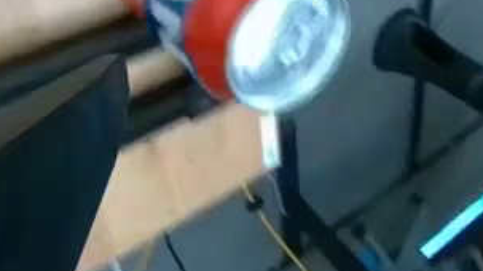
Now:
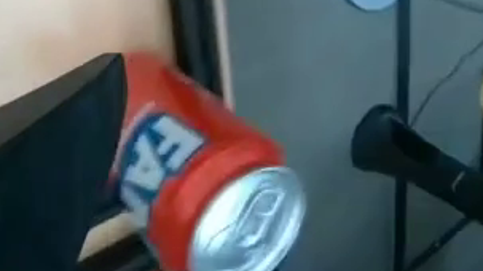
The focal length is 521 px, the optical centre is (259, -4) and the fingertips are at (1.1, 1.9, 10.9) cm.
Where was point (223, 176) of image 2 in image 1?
out of view
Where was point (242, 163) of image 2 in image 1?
out of view
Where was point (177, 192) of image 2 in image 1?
out of view
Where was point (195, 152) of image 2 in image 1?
out of view
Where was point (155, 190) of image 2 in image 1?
[188, 1]
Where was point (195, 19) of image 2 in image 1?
out of view
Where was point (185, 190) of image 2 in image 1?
out of view
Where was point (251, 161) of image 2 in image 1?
out of view
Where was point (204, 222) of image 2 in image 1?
[242, 26]
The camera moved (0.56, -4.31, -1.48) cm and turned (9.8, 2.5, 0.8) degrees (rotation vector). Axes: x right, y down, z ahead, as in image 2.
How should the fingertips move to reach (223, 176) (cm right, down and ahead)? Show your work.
In image 1: out of view, so can't triangulate
Estimated depth: about 21.0 cm
Right of the camera = (x - centre x) * depth / focal length = (223 - 259) * 21.0 / 521 = -1.5 cm
Down from the camera = (y - centre y) * depth / focal length = (176 - (-4)) * 21.0 / 521 = 7.3 cm
Offset = (right, down, depth) - fingertips = (-1.5, 7.3, 21.0) - (1.1, 1.9, 10.9) = (-2.6, 5.4, 10.1) cm
Would closing now pinch that exact spot? no
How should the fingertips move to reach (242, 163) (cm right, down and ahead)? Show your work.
In image 1: out of view, so can't triangulate
Estimated depth: about 21.5 cm
Right of the camera = (x - centre x) * depth / focal length = (242 - 259) * 21.5 / 521 = -0.7 cm
Down from the camera = (y - centre y) * depth / focal length = (163 - (-4)) * 21.5 / 521 = 6.9 cm
Offset = (right, down, depth) - fingertips = (-0.7, 6.9, 21.5) - (1.1, 1.9, 10.9) = (-1.8, 5.0, 10.6) cm
Would closing now pinch that exact spot? no
